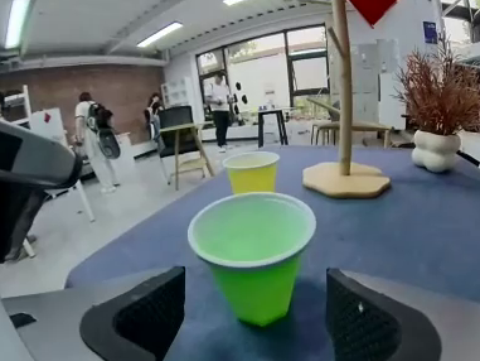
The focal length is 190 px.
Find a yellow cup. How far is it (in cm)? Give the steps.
Position in the image: (252, 171)
Edge pixels: (227, 173), (276, 170)
Size in the image = sqrt((276 - 227)^2 + (173 - 170)^2) = 49 px
Real size: about 5.9 cm
Depth = focal length * real size / size in the image = 190 * 5.9 / 49 = 22.9 cm
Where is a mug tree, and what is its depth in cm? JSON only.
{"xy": [344, 85], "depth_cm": 27.1}
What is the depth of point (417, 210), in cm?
20.8
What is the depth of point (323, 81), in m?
3.717
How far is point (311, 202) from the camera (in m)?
0.271
